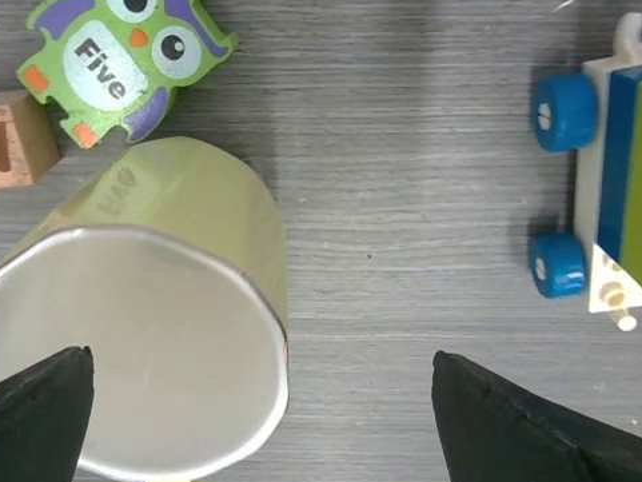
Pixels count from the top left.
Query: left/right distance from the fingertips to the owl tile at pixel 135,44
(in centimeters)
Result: It's 4.4 centimeters to the left.
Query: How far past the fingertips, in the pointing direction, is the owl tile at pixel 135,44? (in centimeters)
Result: 11.1 centimeters.
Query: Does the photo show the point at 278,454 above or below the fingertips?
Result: The point at 278,454 appears below the fingertips in the photo.
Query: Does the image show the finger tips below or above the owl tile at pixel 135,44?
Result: The finger tips appear below the owl tile at pixel 135,44 in the image.
